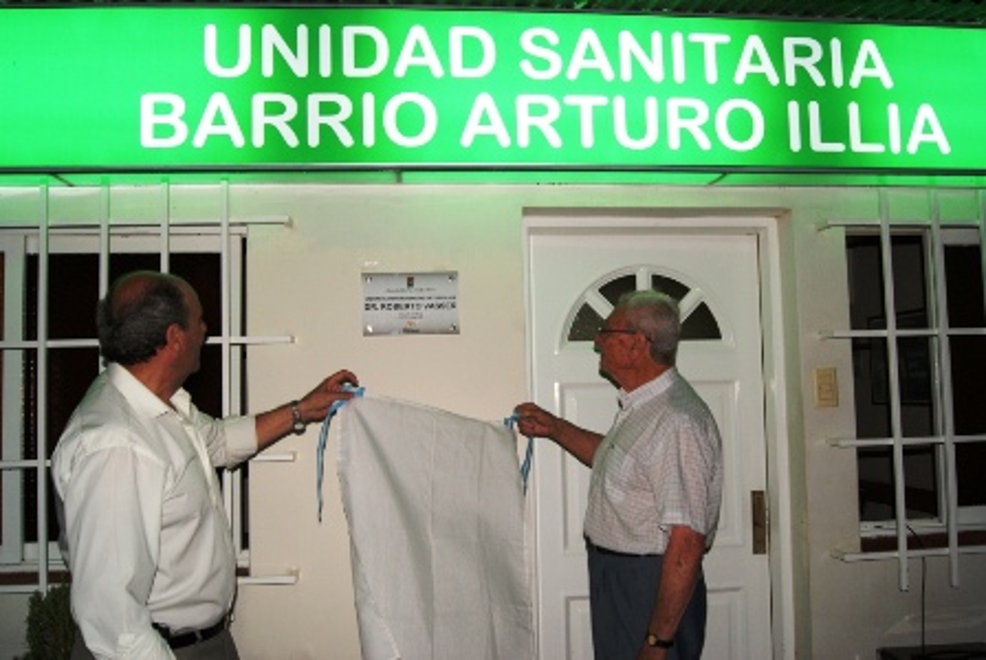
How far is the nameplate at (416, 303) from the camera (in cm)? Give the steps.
Endpoints: (362, 304), (457, 302)
Real size: about 30.1 cm
Size in pixels = sqrt((457 - 362)^2 + (304 - 302)^2) = 95 px
Focal length: about 900 px
Depth = focal length * real size / size in pixels = 900 * 30.1 / 95 = 285.2 cm
